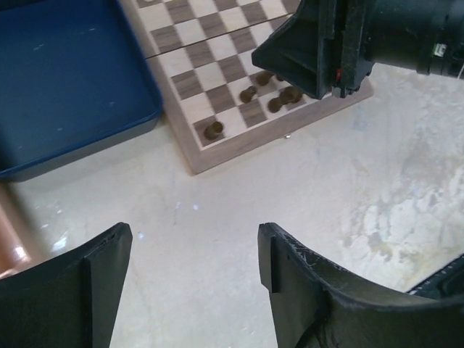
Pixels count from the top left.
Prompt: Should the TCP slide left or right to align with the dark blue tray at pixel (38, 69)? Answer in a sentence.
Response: From the hand's current position, the dark blue tray at pixel (38, 69) is to the left.

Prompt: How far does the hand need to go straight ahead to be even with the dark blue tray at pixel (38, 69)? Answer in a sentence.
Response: Projected onto the approach axis, the distance from the fingertips to the dark blue tray at pixel (38, 69) comes to 239 mm.

